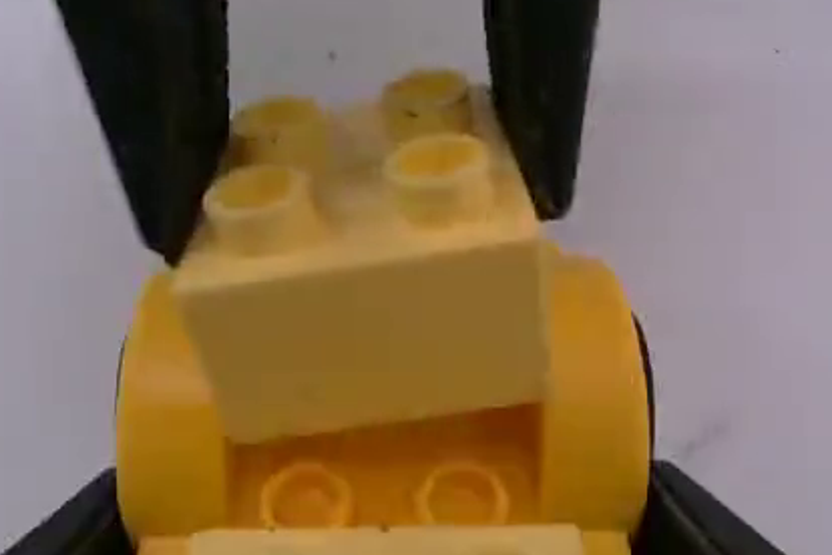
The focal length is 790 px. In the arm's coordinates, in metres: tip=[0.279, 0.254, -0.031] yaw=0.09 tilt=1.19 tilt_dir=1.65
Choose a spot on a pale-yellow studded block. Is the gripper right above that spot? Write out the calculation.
Pale-yellow studded block: pixel (366, 340)
Where the gripper would land: (397, 509)
Gap right in the picture ≈ -0.004 m
Gap up in the picture ≈ 0.001 m
Picture right, in the arm's axes = (cos(yaw), sin(yaw)) = (cos(0.09), sin(0.09)) = (0.996, 0.090)
Picture up, in the arm's axes = (-sin(yaw), cos(yaw)) = (-0.090, 0.996)
Move = gap right × picture right + gap up × picture up = -0.004 × (0.996, 0.090) + 0.001 × (-0.090, 0.996) = (-0.004, 0.001) m
Goal = tip + move = (0.279, 0.254) + (-0.004, 0.001) = (0.275, 0.255) m
Distance to move = √((-0.004)² + 0.001²) = 0.004 m
Lined up (within 0.02 m)? 0.004 < 0.02, so yes
